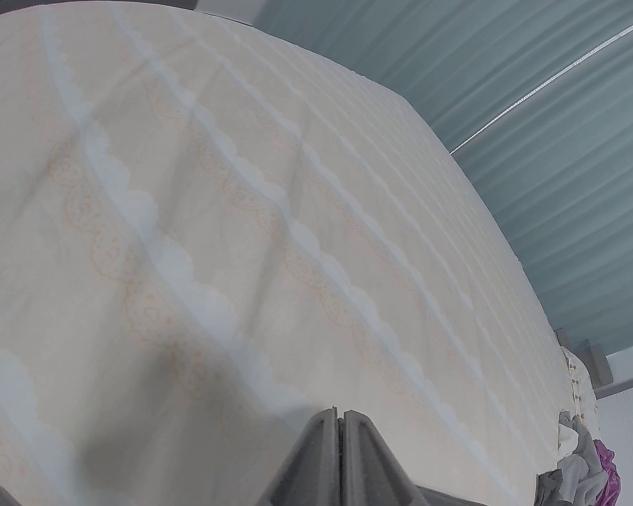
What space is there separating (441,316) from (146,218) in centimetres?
23.4

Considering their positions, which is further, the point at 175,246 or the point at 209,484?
the point at 175,246

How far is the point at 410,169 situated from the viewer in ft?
1.28

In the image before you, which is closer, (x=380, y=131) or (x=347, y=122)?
(x=347, y=122)

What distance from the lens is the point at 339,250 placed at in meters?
0.17

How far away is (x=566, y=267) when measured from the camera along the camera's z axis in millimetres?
1008

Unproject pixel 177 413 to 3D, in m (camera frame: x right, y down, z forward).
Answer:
(-0.051, 0.055, 0.072)

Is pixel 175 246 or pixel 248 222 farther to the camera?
pixel 248 222

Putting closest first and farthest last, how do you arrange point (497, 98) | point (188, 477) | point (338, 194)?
point (188, 477) → point (338, 194) → point (497, 98)

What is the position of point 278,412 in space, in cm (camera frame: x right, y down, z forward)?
(-1.8, 6.7, 9.3)

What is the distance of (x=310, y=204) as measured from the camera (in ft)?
0.58

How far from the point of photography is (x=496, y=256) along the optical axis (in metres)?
0.54

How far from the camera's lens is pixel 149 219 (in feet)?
0.34

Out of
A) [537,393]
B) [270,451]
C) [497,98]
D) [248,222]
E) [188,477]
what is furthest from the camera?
[497,98]

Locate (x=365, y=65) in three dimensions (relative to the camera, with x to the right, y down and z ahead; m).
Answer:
(0.256, -1.097, 1.277)

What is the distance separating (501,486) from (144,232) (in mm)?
351

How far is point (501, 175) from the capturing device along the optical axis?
1079 millimetres

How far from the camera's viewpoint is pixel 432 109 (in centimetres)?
116.7

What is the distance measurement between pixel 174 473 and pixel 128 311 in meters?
0.06

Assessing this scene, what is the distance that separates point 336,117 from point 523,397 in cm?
48.5

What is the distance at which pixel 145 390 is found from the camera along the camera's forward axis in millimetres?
70

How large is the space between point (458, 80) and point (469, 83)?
5.6 cm

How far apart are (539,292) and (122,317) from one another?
5.805 feet
